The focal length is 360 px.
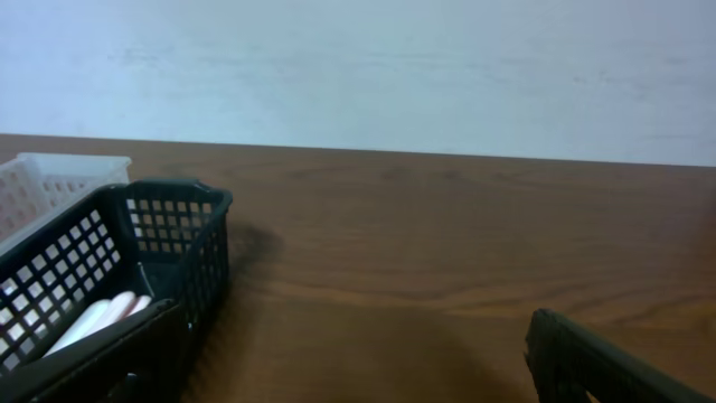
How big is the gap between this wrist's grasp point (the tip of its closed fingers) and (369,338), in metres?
0.208

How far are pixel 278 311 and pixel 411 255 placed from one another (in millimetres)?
146

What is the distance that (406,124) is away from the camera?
57.2 centimetres

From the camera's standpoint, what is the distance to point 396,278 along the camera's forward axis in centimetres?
34.8

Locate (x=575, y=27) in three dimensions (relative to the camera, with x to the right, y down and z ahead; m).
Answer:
(0.298, -0.233, 0.484)

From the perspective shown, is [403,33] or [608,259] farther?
[403,33]

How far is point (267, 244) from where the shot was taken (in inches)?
15.36

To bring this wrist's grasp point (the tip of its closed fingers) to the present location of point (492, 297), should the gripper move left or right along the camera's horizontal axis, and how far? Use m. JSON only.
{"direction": "right", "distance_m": 0.125}

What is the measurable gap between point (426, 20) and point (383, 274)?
1.165 ft

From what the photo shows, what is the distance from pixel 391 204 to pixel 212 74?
34.7 cm

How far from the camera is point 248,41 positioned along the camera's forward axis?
529 mm

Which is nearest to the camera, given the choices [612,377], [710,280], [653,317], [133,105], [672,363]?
[612,377]

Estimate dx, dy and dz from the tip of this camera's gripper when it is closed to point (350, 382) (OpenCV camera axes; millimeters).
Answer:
(-3, 94, 162)

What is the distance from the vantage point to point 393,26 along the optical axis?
1.643 feet

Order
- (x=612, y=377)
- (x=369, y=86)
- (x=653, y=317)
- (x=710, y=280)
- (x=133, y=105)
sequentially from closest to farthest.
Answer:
(x=612, y=377)
(x=653, y=317)
(x=710, y=280)
(x=369, y=86)
(x=133, y=105)

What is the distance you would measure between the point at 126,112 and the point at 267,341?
0.521 metres

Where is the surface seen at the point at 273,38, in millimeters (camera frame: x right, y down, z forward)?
(-118, -234, 523)

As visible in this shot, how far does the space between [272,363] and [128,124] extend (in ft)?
1.774

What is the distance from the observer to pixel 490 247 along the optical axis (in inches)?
15.35

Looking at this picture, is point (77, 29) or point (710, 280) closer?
point (710, 280)

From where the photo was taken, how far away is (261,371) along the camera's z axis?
0.263 metres

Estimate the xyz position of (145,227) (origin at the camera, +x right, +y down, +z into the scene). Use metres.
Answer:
(-0.195, 0.026, 0.337)

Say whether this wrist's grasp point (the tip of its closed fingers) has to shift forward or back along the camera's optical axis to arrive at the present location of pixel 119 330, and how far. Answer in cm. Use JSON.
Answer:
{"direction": "back", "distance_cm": 1.9}

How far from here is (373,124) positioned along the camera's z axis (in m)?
0.577

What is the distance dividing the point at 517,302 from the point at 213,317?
265 mm

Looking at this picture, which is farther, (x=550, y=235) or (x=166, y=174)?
(x=166, y=174)

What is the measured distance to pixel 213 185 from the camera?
499 mm
